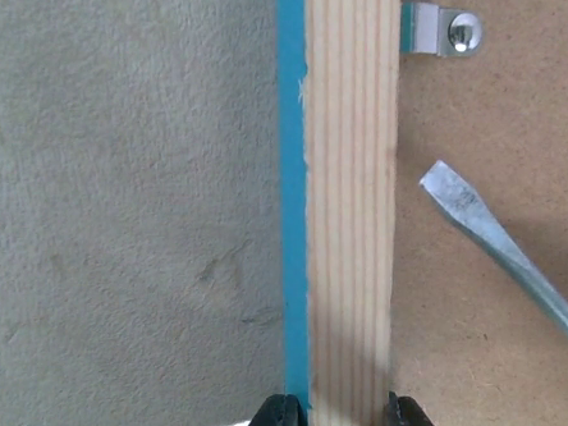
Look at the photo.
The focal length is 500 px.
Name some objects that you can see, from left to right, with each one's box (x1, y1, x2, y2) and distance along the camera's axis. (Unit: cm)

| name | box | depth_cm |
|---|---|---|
| small metal clip | [400, 1, 484, 56] | 8.6 |
| silver screw | [448, 13, 482, 54] | 8.8 |

